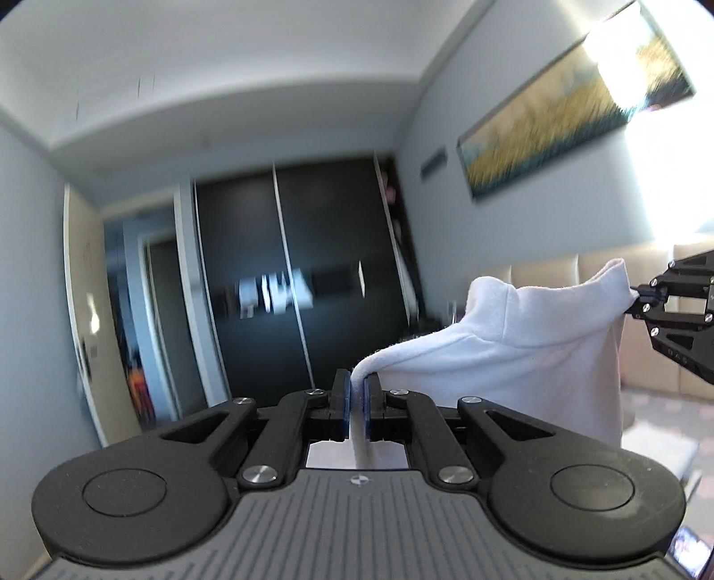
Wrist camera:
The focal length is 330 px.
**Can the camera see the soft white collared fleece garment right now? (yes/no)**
Yes.

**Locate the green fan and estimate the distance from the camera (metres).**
No green fan in this image.

